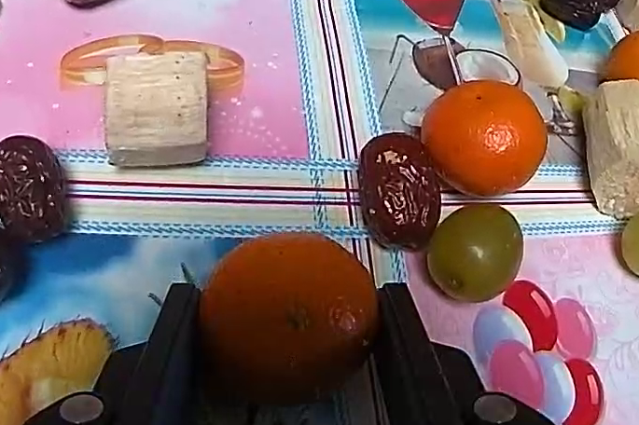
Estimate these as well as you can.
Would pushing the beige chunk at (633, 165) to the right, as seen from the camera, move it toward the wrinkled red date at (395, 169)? No
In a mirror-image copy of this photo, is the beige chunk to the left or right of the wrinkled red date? Left
